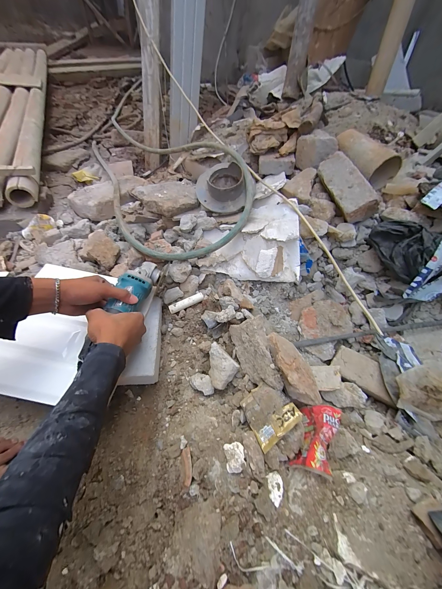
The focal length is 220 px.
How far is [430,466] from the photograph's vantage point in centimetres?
36.1

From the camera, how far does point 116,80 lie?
1.816m

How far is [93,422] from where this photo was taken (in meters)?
0.296

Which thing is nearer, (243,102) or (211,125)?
(211,125)

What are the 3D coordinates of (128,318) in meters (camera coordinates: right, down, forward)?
(-0.170, 0.045, 0.406)

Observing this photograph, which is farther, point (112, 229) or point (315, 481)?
point (112, 229)

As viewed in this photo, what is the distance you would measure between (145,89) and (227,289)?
99.3 cm

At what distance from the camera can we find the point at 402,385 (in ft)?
1.302

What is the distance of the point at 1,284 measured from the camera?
333mm

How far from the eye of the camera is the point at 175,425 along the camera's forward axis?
0.454 m

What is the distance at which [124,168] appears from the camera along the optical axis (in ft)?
3.483

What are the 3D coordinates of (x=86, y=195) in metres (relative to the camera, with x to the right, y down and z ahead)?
(-0.487, -0.359, 0.795)

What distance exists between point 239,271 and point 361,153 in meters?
0.470

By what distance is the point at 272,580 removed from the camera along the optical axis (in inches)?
11.39

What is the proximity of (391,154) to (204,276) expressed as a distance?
564 millimetres

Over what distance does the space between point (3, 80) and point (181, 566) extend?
6.666 ft

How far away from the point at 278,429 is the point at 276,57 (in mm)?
2227

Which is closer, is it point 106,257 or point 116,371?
point 116,371

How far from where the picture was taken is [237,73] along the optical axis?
1724mm

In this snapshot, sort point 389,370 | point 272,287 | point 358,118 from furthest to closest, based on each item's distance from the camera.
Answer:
point 358,118 → point 272,287 → point 389,370

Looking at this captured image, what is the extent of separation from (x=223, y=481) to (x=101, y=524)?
0.739 ft

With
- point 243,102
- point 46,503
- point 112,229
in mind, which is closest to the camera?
point 46,503

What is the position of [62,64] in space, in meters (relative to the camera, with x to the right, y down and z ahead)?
(-1.225, -1.774, 1.697)
